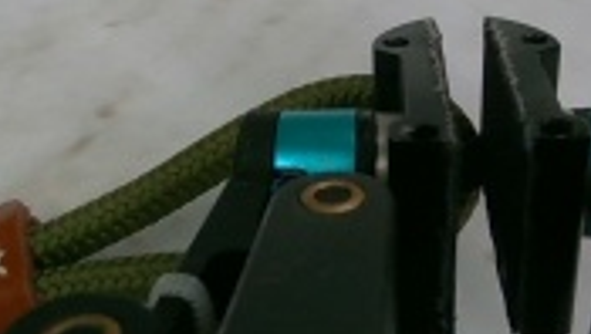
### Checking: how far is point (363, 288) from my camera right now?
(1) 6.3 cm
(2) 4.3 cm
(1) 6.3 cm

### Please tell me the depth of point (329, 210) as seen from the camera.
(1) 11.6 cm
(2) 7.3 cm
(2) 7.3 cm

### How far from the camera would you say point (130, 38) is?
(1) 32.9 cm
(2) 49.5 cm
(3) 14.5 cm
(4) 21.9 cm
(3) 14.5 cm

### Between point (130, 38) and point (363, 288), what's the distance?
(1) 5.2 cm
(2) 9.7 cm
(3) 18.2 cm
(2) 9.7 cm

